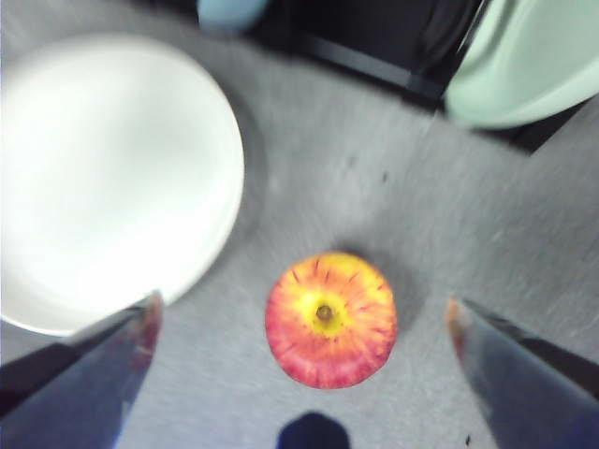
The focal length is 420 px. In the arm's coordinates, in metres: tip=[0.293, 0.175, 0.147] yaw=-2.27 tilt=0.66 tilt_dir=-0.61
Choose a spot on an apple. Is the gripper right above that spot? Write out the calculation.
Apple: pixel (331, 317)
Going straight down, the gripper lands at: (314, 319)
Error right in the image ≈ 0.009 m
Error up in the image ≈ 0.001 m
Image right, in the arm's axes = (cos(yaw), sin(yaw)) = (cos(-2.27), sin(-2.27)) = (-0.644, -0.765)
Image up, in the arm's axes = (-sin(yaw), cos(yaw)) = (0.765, -0.644)
Move = error right × image right + error up × image up = 0.009 × (-0.644, -0.765) + 0.001 × (0.765, -0.644) = (-0.005, -0.008) m
Goal = tip + move = (0.293, 0.175) + (-0.005, -0.008) = (0.288, 0.167) m
Length of the move = √((-0.005)² + (-0.008)²) = 0.009 m
Lined up (within 0.02 m)? 0.009 < 0.02, so yes
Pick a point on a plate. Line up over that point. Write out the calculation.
Plate: pixel (124, 152)
Going straight down, the gripper lands at: (314, 319)
Error right in the image ≈ -0.138 m
Error up in the image ≈ 0.118 m
Image right, in the arm's axes = (cos(yaw), sin(yaw)) = (cos(-2.27), sin(-2.27)) = (-0.644, -0.765)
Image up, in the arm's axes = (-sin(yaw), cos(yaw)) = (0.765, -0.644)
Move = error right × image right + error up × image up = -0.138 × (-0.644, -0.765) + 0.118 × (0.765, -0.644) = (0.179, 0.030) m
Goal = tip + move = (0.293, 0.175) + (0.179, 0.030) = (0.472, 0.205) m
Length of the move = √(0.179² + 0.030²) = 0.181 m
Lined up before moving (within 0.02 m)? 0.181 ≥ 0.02, so no
